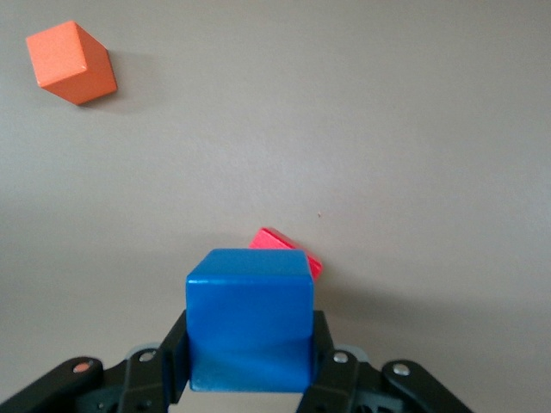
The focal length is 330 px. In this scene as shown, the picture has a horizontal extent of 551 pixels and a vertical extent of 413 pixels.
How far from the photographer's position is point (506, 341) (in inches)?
11.62

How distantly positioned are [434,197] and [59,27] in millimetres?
373

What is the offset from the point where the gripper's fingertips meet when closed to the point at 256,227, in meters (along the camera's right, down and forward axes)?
(-0.009, -0.041, 0.161)

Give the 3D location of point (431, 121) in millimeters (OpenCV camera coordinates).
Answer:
(145, -81, 312)

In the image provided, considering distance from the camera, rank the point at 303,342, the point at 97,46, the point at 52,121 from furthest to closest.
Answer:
the point at 52,121 > the point at 97,46 > the point at 303,342

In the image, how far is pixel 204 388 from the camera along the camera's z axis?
132mm

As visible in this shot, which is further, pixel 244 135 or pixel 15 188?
pixel 15 188

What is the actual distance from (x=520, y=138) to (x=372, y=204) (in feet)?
0.482

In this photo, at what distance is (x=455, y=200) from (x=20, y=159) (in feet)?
1.469

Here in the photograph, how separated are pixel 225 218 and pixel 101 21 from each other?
0.252m

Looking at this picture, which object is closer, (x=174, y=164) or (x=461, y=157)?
(x=461, y=157)

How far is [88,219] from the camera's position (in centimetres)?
34.4

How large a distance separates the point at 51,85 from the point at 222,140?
0.160 metres

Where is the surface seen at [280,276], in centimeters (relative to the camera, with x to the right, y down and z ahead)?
(0.1, 2.6, 12.8)

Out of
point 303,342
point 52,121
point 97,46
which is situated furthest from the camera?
point 52,121

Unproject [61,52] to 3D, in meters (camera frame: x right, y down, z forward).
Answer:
(-0.193, -0.139, 0.295)

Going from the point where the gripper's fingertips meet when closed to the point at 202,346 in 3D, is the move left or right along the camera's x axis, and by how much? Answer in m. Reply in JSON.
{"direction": "left", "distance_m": 0.018}

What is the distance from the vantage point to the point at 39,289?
1.134 ft

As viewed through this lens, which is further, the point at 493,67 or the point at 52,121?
the point at 52,121

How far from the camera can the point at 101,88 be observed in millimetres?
329

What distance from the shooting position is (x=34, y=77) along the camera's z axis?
0.359 metres

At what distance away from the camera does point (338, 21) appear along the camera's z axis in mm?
327

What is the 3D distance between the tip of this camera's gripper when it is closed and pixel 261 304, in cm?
4.5

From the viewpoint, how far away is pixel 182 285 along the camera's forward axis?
33.0 centimetres

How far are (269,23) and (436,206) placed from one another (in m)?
0.243

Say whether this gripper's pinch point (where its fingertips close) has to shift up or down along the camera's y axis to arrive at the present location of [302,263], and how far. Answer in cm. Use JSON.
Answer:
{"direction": "up", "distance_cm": 3.5}

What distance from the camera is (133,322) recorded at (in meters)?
0.333
